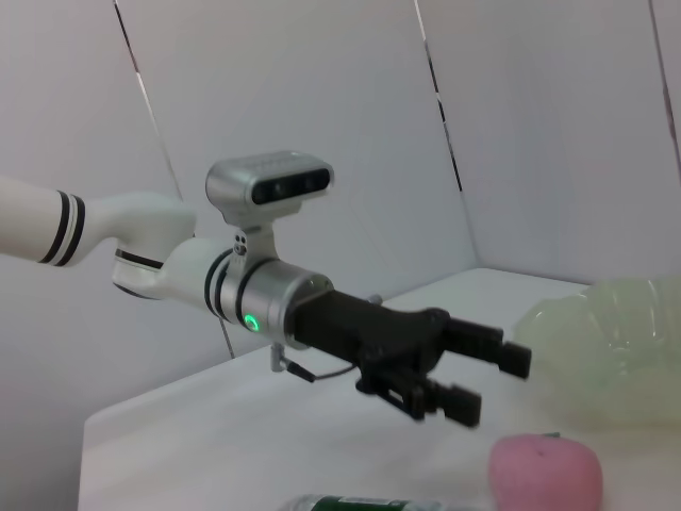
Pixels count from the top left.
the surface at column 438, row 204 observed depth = 0.988 m
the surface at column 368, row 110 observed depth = 0.930 m
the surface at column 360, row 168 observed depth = 0.938 m
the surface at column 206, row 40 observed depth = 0.843 m
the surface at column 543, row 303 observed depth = 0.592 m
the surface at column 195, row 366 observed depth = 0.891 m
